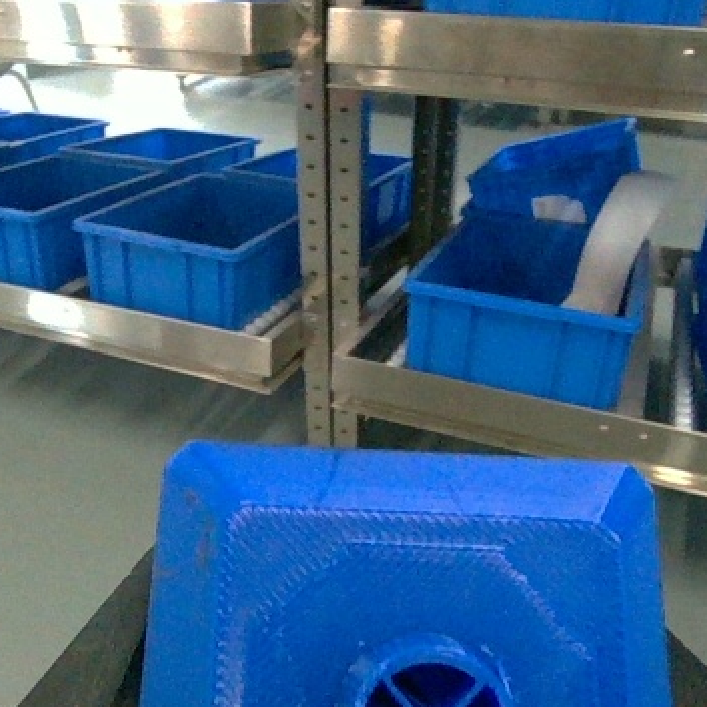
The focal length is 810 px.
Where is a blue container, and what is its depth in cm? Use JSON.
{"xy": [407, 639], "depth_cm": 6.5}
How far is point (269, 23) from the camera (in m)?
1.170
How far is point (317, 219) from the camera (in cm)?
139.4
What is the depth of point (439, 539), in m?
0.066
